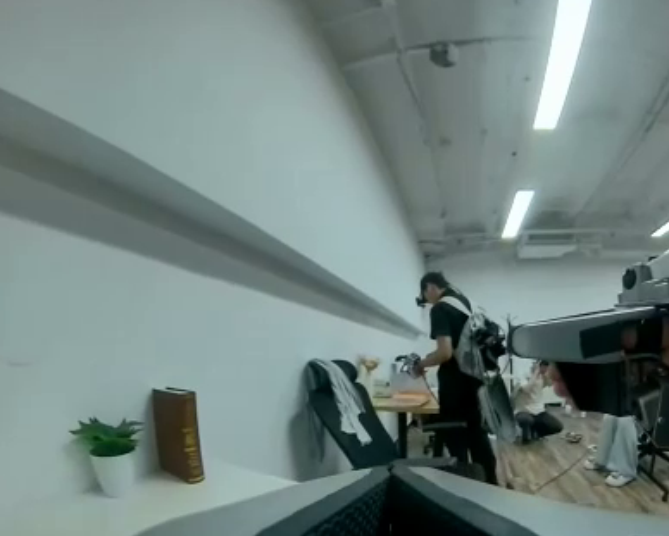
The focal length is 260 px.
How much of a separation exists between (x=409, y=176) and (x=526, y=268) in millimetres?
2939

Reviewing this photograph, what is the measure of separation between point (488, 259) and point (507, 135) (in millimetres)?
2642

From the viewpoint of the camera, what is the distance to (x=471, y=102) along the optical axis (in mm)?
2246

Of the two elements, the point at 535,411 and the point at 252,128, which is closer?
the point at 252,128

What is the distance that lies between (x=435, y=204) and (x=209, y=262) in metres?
3.46

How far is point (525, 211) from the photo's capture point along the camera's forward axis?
290.1 centimetres

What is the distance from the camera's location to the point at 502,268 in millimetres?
4335

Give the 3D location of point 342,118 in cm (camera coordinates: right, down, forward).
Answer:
(2.8, -107.5, 184.5)

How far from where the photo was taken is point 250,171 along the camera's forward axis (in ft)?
3.05

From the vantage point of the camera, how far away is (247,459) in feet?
2.64

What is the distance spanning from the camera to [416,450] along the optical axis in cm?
220.3

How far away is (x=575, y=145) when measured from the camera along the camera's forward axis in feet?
7.72

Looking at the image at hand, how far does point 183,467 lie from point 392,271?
7.729 feet

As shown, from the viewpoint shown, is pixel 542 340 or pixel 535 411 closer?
pixel 542 340

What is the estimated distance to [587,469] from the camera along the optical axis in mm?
1088

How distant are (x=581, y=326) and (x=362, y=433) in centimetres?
124.3

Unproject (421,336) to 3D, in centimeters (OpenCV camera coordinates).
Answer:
(153.3, 118.8, 430.8)

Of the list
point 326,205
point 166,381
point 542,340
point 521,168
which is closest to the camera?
point 542,340

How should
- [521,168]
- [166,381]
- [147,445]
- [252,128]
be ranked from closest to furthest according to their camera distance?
1. [147,445]
2. [166,381]
3. [252,128]
4. [521,168]

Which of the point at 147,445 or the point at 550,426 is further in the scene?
the point at 550,426

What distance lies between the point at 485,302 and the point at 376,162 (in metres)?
3.31

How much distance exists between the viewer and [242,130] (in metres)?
0.91

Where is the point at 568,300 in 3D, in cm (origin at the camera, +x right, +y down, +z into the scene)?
(405.5, 34.5, 348.9)
